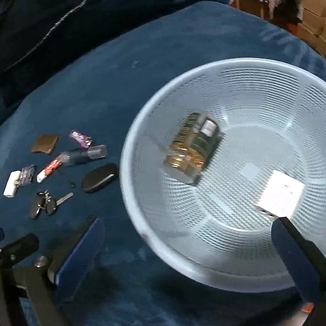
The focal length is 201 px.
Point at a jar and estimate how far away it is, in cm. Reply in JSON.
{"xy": [192, 148], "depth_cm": 22.9}
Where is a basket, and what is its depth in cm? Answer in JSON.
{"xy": [135, 140], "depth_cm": 21.2}
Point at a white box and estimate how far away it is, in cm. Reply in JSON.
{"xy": [280, 195], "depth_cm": 18.9}
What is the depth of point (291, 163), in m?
0.227
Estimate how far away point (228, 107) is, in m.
0.275
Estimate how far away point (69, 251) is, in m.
0.072
